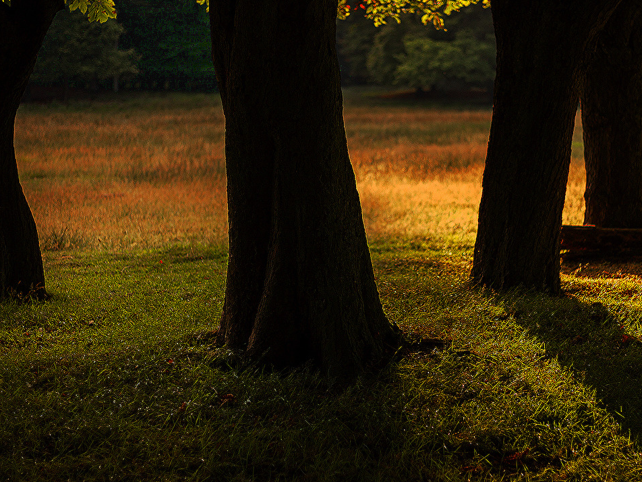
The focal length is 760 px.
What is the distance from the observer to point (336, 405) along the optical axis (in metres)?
5.32

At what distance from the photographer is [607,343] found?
649 centimetres

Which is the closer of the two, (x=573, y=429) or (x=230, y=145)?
(x=573, y=429)

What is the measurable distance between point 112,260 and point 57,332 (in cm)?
529

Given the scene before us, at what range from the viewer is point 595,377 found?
5.75 metres

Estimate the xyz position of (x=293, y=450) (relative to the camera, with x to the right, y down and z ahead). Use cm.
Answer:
(-16, 131, 483)

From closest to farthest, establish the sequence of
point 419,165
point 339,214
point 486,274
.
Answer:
point 339,214, point 486,274, point 419,165

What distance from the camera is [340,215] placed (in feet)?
19.8

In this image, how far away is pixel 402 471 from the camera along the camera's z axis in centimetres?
464

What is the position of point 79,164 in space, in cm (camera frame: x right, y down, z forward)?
(-803, -259, 2633)

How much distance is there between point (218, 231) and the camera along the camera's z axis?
1521 centimetres

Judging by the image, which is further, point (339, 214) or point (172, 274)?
point (172, 274)

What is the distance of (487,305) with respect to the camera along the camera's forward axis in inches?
303

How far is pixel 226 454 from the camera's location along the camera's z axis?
15.9ft

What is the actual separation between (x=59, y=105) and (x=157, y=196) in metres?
32.3

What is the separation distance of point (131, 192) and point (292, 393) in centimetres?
1594

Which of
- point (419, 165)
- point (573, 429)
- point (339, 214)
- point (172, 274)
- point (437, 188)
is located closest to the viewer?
point (573, 429)

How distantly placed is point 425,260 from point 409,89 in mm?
65252

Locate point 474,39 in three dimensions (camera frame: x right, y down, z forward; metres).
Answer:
(13.61, -17.90, 65.65)

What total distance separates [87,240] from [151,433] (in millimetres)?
10269

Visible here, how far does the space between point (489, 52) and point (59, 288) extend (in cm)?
5996

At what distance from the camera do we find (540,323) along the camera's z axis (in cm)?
703
